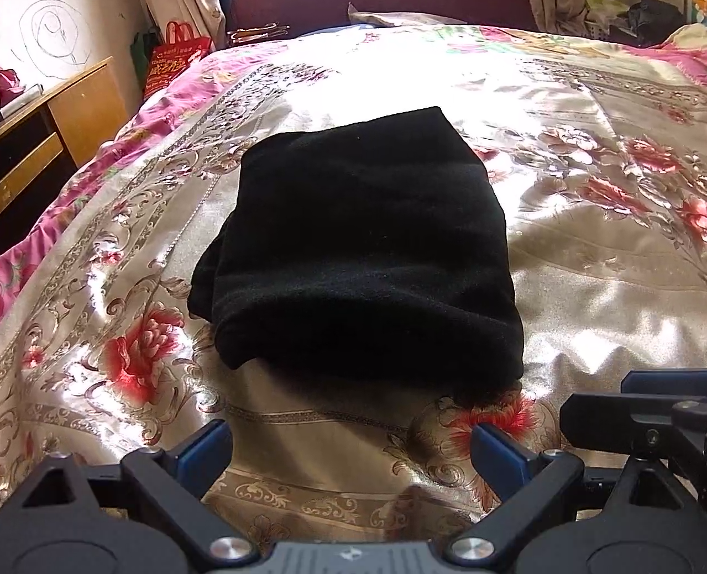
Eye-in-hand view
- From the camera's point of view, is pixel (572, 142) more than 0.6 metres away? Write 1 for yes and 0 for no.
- 0
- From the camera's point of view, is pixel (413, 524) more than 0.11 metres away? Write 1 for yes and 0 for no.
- 1
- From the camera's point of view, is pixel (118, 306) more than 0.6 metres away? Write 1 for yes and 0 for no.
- 0
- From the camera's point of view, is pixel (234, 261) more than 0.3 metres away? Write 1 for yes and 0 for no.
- 0
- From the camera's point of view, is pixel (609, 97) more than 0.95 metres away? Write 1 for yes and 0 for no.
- 0
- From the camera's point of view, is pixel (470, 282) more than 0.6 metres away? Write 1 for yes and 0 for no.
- 0
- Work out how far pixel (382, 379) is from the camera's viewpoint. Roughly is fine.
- 0.23 metres
